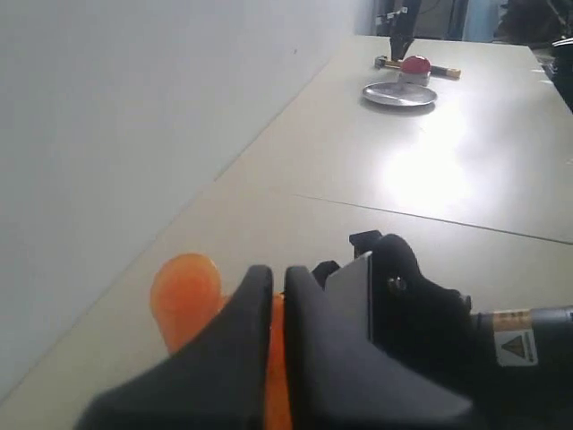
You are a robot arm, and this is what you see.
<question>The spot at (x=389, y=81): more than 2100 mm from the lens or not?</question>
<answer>nope</answer>
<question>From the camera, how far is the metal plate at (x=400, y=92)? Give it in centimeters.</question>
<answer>117.0</answer>
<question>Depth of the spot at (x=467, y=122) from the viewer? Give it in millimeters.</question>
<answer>1001</answer>
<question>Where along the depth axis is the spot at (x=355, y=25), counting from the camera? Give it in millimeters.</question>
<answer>1733</answer>
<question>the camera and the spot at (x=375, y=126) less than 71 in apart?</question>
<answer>yep</answer>
